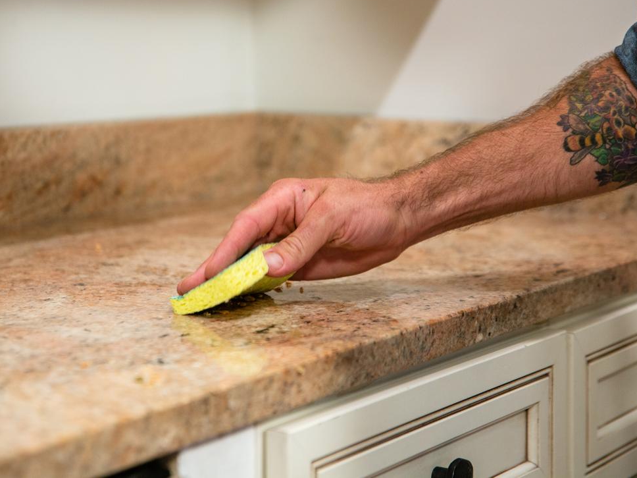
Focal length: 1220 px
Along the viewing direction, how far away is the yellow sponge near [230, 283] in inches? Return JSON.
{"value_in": 36}
